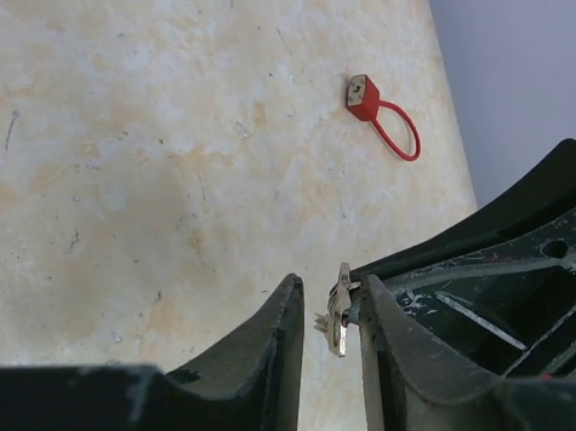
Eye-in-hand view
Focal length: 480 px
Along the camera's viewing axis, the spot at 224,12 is 13.3 in out.
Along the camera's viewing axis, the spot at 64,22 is 9.7 in out.
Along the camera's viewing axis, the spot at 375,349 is 3.5 in out.
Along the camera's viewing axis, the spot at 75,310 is 9.0 in out.
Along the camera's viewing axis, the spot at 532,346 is 6.9 in out.
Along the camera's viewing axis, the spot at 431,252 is 6.7 in out.
